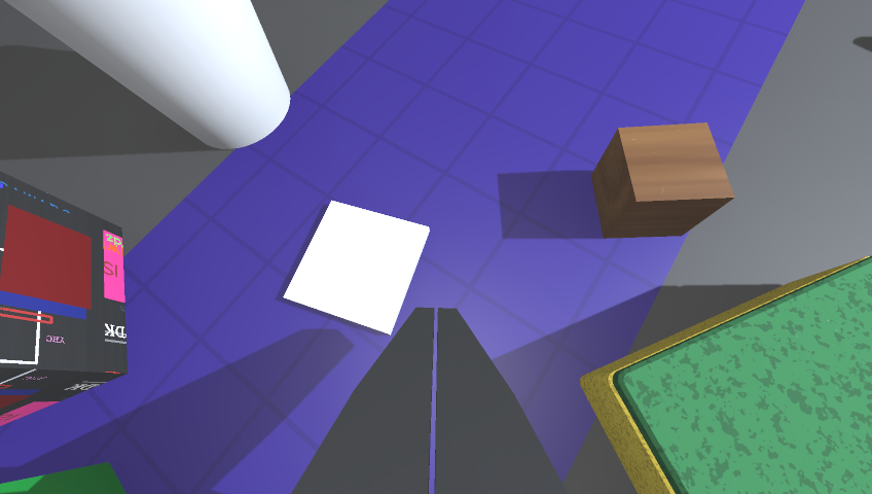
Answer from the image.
Is the robot's tool lined up with the tile at (359,266), allowing 20 mm of error?
No
Does the cube at (659,180) appear on the left or right relative to the tool tip?
Should be right.
Operator question: how far should I jog the arm left/right and up/down to center on the cup? No need to be exact.
The offset is 96 mm left and 78 mm up.
TCP to the sponge at (752,395), side/vertical/depth components? No need to be exact.
About 79 mm right, 7 mm down and 24 mm back.
distance from camera to the tile at (359,266)? No need to be exact.
Roughly 145 mm from the viewpoint.
right of the claw: pixel (266,407)?
No
Am I to the right of pixel (29,50), meaning I should slide left?
Yes
